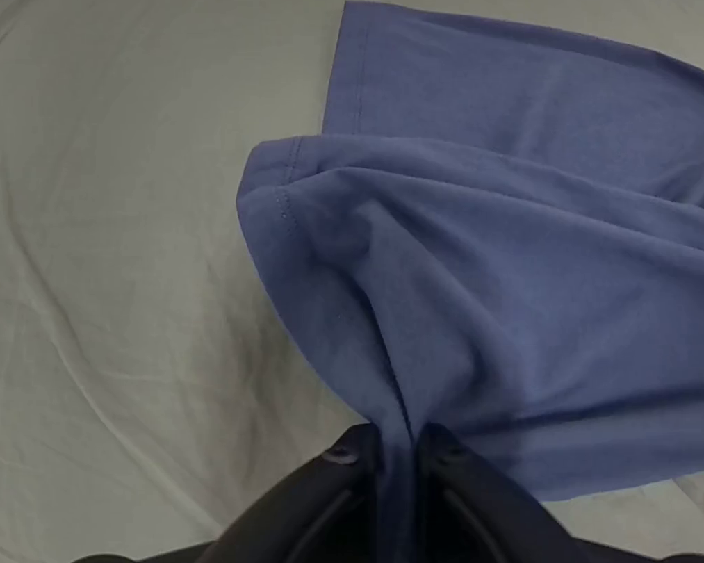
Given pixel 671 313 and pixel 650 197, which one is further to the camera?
pixel 650 197

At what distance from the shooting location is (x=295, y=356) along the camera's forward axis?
15.3 centimetres

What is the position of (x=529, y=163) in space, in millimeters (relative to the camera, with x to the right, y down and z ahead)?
(88, -59, 178)

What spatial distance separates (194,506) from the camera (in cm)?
13.0

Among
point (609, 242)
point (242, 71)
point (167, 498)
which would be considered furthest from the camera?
point (242, 71)

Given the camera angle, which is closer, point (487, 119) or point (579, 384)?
point (579, 384)

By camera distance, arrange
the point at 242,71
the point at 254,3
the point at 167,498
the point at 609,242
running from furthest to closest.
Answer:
the point at 254,3, the point at 242,71, the point at 609,242, the point at 167,498

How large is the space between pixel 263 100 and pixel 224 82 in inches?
1.46

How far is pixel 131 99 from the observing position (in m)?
0.224

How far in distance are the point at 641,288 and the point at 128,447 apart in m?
0.233

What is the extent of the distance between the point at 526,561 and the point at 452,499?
0.023m

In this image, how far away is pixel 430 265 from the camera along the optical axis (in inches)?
5.80

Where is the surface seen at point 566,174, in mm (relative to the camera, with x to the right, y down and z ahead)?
(108, -54, 175)

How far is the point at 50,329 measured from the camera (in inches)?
6.27

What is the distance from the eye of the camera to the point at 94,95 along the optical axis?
0.230 meters

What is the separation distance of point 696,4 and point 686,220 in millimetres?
596

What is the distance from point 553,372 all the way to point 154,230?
190 millimetres

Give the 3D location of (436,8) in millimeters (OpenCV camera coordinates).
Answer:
(64, -221, 264)

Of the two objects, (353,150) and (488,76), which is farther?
(488,76)

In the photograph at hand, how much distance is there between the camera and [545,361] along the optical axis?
0.138 meters

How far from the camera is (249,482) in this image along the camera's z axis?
0.441 feet

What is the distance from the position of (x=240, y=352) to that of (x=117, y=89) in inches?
8.57

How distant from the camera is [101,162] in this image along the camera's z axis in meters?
0.201
